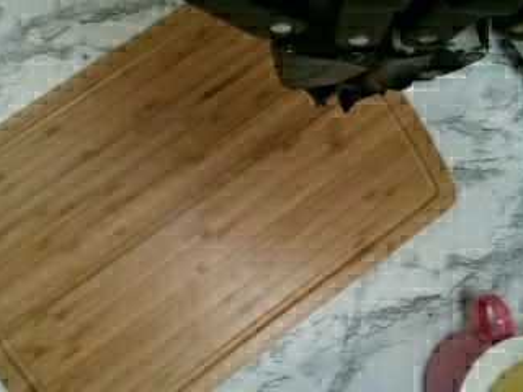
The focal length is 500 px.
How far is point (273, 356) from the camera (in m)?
0.45
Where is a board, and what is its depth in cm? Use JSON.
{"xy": [169, 209], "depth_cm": 43.9}
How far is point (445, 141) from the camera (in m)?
0.48
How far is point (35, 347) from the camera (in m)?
0.42
